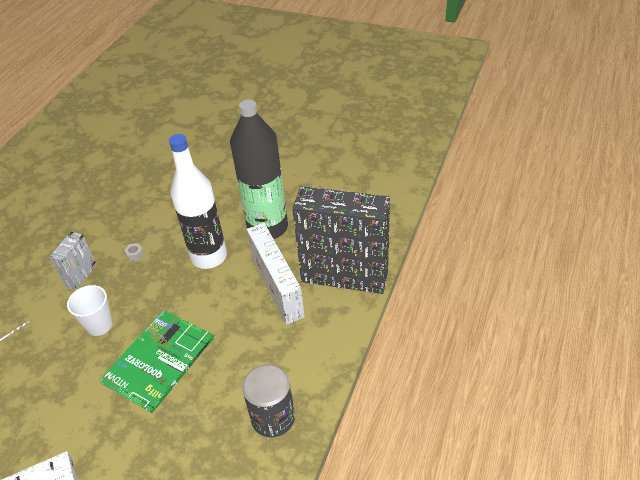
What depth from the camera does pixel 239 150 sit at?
122.2 centimetres

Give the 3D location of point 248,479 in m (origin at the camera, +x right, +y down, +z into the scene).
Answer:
(-0.112, 0.375, 1.043)

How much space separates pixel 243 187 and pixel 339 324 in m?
0.323

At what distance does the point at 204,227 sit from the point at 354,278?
30.0 cm

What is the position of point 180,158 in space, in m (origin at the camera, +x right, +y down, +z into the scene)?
(-0.243, -0.142, 1.163)

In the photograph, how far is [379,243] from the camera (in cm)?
117.3

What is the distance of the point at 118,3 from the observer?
402.4cm

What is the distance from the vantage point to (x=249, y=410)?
1.047 m

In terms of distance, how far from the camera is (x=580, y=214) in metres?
2.624

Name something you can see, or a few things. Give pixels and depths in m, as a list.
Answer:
- box (73,260): 1.294 m
- can (269,400): 1.011 m

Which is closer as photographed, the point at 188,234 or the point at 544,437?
the point at 188,234

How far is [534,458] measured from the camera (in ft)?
6.448

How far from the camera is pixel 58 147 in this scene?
164.1 cm

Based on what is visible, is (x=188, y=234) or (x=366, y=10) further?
(x=366, y=10)

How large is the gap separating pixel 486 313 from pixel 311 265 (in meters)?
1.241

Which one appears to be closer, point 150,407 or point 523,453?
point 150,407

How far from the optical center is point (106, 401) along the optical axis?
1.151 m

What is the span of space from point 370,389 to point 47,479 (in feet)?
4.152
